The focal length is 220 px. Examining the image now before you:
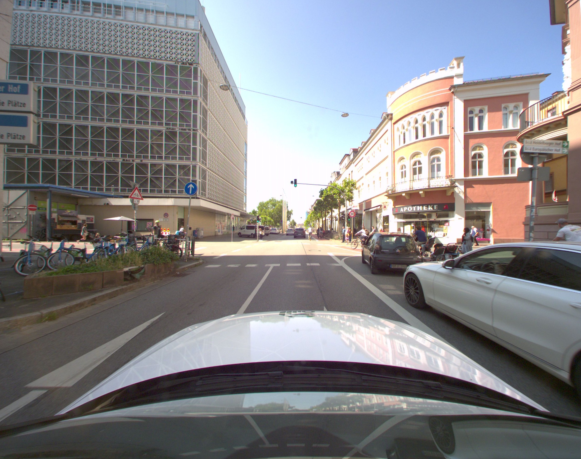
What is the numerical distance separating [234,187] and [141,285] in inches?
1572

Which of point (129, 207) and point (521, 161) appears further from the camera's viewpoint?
point (129, 207)

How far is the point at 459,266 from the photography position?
10.9 feet

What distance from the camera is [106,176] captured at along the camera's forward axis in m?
26.8

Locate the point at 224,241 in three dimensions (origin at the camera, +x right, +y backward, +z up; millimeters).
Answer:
(-7924, -26481, -1356)

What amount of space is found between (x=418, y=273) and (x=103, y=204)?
103 feet

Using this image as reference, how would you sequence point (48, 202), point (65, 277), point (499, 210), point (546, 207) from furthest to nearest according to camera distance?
1. point (48, 202)
2. point (499, 210)
3. point (546, 207)
4. point (65, 277)

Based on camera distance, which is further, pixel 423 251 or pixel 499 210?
pixel 499 210

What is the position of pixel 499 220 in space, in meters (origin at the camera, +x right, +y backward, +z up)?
(17.91, -18.42, 0.77)

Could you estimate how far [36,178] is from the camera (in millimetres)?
26176

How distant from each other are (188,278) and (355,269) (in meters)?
5.80

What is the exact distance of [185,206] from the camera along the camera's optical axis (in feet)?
89.9

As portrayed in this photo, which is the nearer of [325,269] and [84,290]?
[84,290]

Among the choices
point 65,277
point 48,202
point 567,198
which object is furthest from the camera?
point 48,202

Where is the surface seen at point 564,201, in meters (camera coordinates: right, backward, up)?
(10.80, -8.41, 1.09)

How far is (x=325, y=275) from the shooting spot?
714 centimetres

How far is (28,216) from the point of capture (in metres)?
20.0

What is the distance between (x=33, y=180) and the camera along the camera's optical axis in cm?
2597

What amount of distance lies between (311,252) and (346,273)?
6.16m

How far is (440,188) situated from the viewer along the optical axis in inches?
748

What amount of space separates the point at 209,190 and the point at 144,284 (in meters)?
27.1

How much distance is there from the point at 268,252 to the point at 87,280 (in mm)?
9629

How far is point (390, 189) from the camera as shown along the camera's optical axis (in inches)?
947
